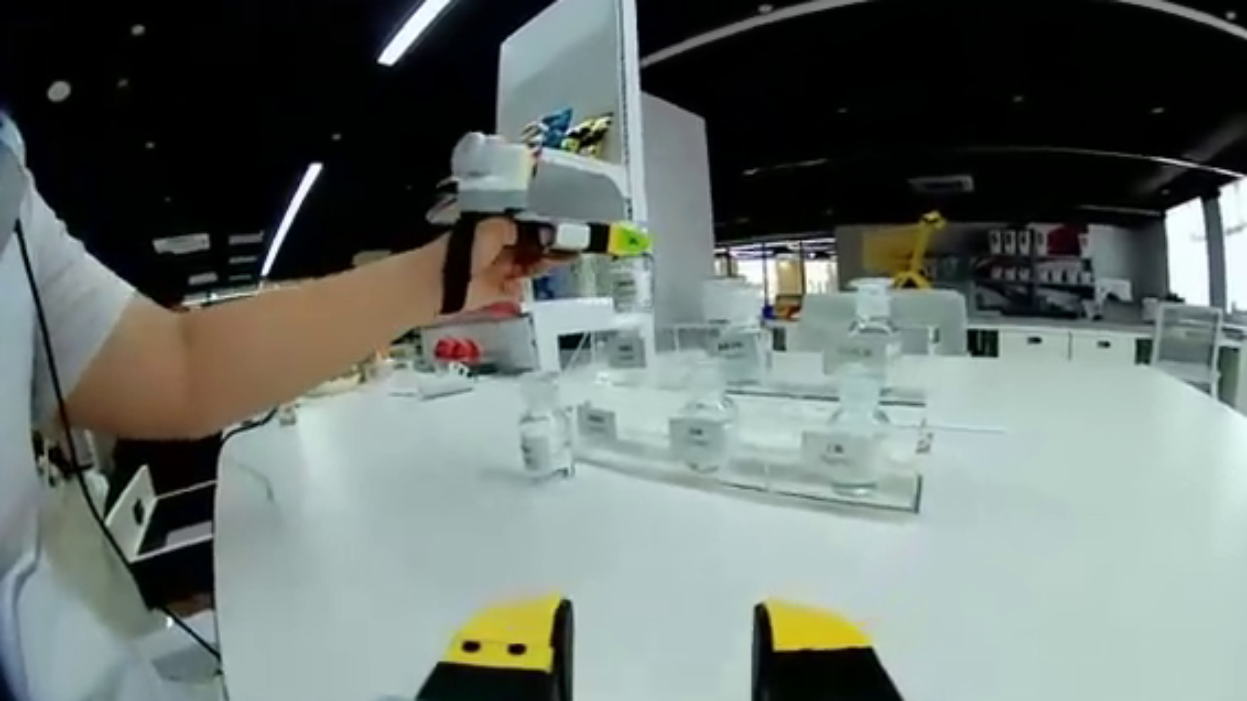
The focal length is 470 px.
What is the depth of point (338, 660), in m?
0.146
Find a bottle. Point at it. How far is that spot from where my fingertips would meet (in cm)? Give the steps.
Where the fingertips would meet: at (704, 570), depth ≈ 12.8 cm
Bottle: at (547, 450), depth ≈ 37.6 cm
Forward = object depth − fingertip depth = 37.6 − 12.8 = 24.8 cm
Right of the fingertips ≈ -11.0 cm
Down from the fingertips ≈ 0.3 cm
Straight-line distance = √(forward² + right² + down²) = √(24.8² + (-11.0)² + 0.3²) = 27.1 cm
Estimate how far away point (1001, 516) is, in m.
0.241
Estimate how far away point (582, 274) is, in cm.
123.5
